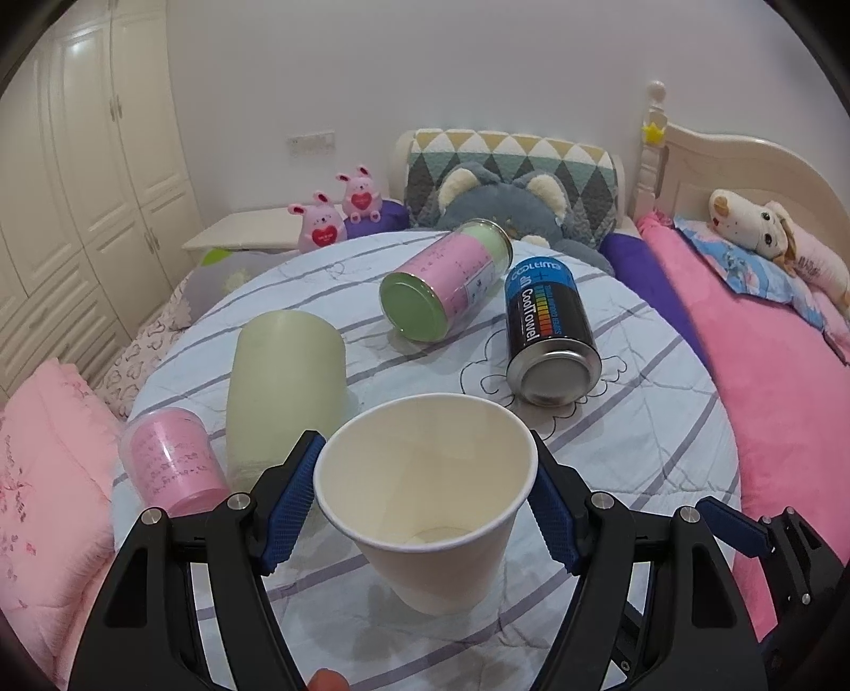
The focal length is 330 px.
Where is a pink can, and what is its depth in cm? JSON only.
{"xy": [447, 279], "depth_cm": 24.2}
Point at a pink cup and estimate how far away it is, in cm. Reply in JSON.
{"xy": [169, 461], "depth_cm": 13.4}
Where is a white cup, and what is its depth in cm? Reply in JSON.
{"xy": [429, 478], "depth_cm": 12.5}
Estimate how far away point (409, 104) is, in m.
0.920
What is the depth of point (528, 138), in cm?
83.8
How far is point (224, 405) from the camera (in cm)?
22.9
